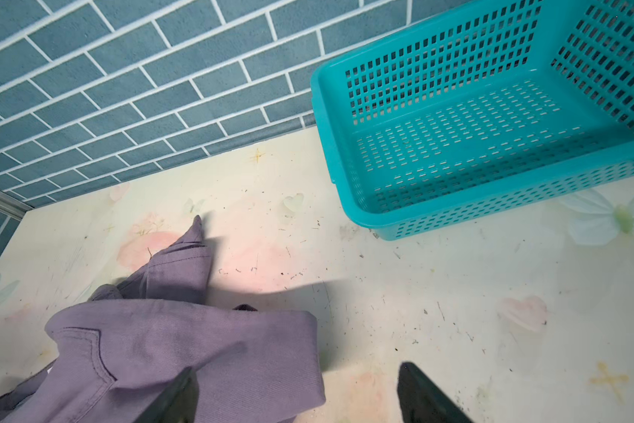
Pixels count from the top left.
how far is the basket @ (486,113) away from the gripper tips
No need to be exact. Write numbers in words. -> four hundred forty-one millimetres
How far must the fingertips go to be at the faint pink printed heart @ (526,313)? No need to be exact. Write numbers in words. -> two hundred seventy-nine millimetres
